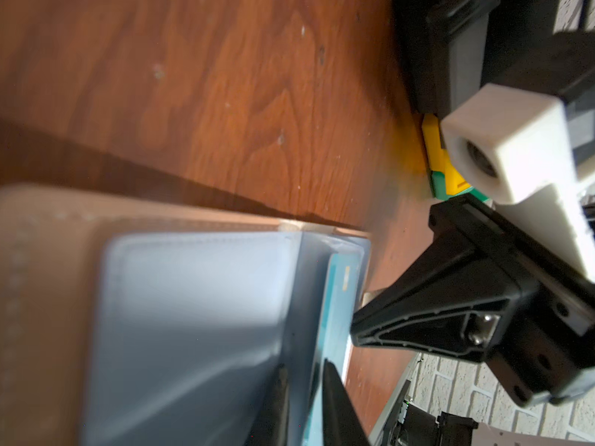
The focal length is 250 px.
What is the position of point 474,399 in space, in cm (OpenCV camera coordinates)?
(49.2, 45.9, 65.8)

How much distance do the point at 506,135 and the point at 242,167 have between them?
80 mm

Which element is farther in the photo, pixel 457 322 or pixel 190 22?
pixel 457 322

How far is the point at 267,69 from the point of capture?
73mm

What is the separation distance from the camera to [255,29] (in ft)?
0.223

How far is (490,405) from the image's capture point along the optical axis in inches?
25.20

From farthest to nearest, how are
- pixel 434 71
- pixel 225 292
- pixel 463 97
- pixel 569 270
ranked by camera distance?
pixel 463 97, pixel 434 71, pixel 569 270, pixel 225 292

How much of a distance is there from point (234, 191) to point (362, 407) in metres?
0.254

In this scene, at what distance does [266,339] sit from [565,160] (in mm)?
117

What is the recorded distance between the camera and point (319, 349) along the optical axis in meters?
0.093

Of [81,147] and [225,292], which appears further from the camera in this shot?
[225,292]

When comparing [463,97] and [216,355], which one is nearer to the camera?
[216,355]

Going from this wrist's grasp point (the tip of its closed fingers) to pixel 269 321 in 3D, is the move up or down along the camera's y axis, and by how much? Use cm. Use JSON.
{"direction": "up", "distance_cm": 1.9}

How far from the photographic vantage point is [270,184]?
8.2 centimetres

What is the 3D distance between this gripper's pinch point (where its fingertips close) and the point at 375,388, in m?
0.226

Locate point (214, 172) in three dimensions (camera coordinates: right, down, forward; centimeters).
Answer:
(-2.1, -1.2, 6.5)

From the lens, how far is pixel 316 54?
3.57 inches

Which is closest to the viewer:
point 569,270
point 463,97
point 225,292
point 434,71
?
point 225,292

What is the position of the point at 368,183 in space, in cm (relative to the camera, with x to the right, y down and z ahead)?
(4.3, -2.3, 15.1)

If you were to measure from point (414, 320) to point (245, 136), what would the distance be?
0.116 m

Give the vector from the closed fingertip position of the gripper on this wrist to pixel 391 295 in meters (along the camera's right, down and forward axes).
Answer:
(0.046, -0.015, 0.038)

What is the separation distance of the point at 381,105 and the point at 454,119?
63mm

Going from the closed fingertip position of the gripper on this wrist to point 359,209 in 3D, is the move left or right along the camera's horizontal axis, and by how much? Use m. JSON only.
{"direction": "right", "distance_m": 0.032}

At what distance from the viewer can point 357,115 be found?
12.4cm

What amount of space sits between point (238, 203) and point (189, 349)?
38 millimetres

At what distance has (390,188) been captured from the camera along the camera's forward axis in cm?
18.9

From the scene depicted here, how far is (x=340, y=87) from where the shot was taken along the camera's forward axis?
0.107m
